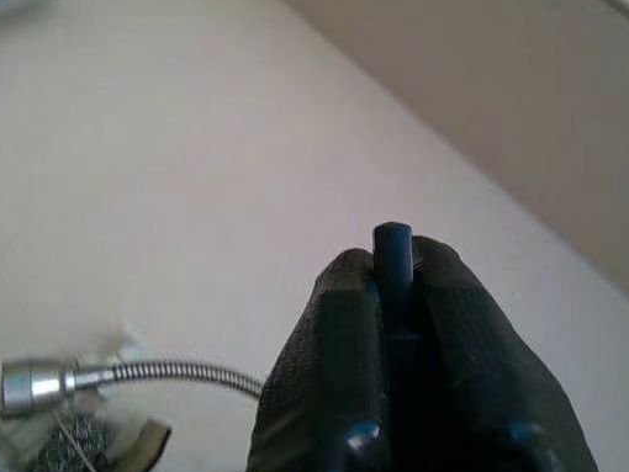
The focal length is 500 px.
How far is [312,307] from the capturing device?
2.88 inches

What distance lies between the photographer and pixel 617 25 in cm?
45.8

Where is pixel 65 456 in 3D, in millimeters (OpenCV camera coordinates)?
(-245, 219, 513)

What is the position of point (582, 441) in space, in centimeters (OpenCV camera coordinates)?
(3.4, 2.6, 6.2)

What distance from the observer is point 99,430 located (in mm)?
539

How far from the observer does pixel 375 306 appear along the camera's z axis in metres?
0.07

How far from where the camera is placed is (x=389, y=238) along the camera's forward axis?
0.268 ft

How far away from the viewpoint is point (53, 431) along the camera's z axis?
527mm

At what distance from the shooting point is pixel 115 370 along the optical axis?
402 millimetres

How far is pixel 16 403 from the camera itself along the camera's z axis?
13.65 inches

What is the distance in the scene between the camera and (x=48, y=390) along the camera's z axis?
0.36 metres

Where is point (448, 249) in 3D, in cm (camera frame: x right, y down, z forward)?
(2.5, 0.2, 9.1)

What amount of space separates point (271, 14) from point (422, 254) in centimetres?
93.3
